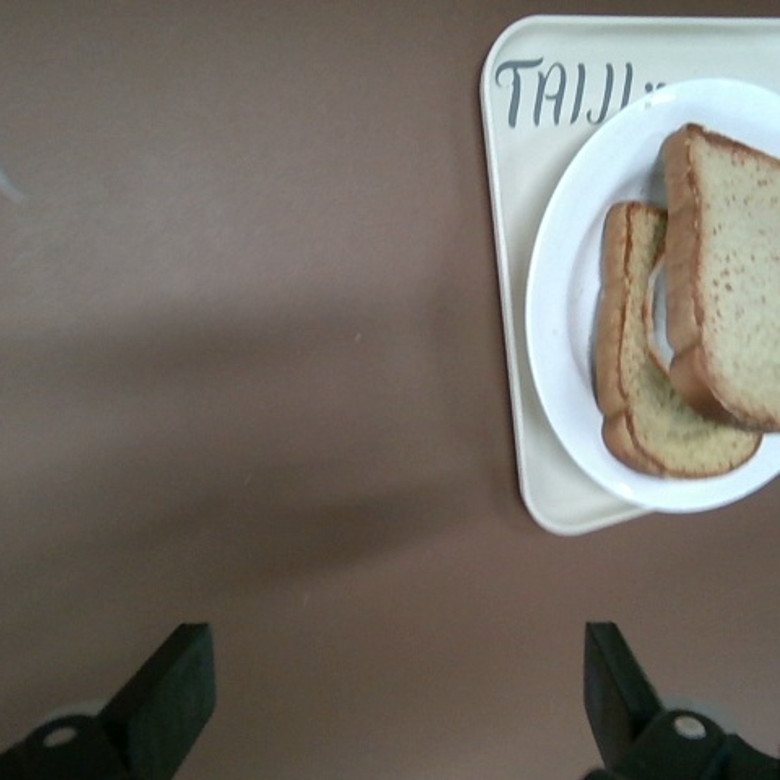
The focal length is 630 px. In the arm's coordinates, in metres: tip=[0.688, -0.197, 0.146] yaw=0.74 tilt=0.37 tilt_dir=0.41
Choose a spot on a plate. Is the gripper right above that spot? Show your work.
Plate: pixel (618, 166)
Spot straight below the gripper: (311, 468)
Error right in the picture ≈ 0.162 m
Error up in the picture ≈ 0.143 m
Picture right, in the arm's axes = (cos(yaw), sin(yaw)) = (cos(0.74), sin(0.74)) = (0.738, 0.674)
Picture up, in the arm's axes = (-sin(yaw), cos(yaw)) = (-0.674, 0.738)
Move = error right × picture right + error up × picture up = 0.162 × (0.738, 0.674) + 0.143 × (-0.674, 0.738) = (0.023, 0.215) m
New position = tip + move = (0.688, -0.197) + (0.023, 0.215) = (0.711, 0.018) m
Length of the move = √(0.023² + 0.215²) = 0.216 m
Lined up (within 0.02 m)? 0.216 ≥ 0.02, so no
